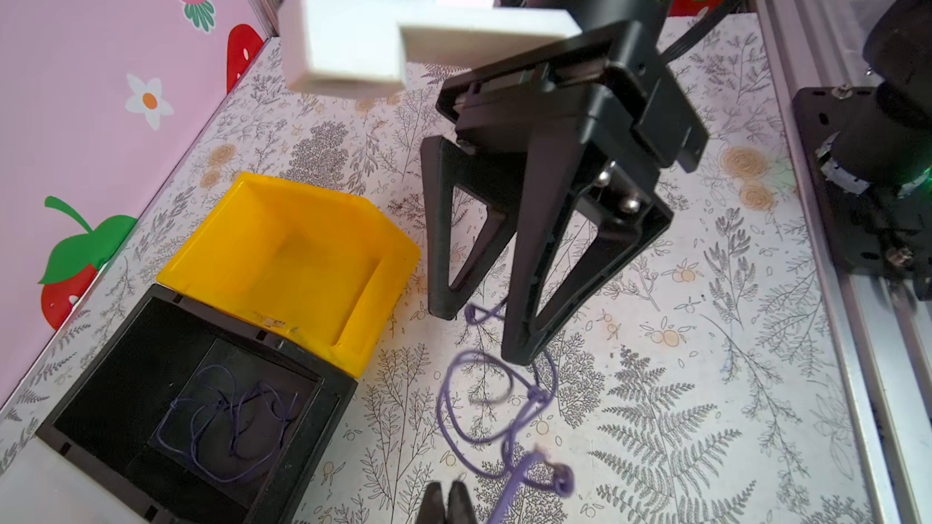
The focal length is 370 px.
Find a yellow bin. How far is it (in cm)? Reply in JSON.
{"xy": [369, 304], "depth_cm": 30.2}
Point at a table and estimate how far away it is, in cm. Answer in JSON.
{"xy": [683, 456], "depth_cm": 25.2}
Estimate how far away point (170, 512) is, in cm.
22.0
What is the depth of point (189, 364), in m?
0.336
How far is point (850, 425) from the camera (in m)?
0.243
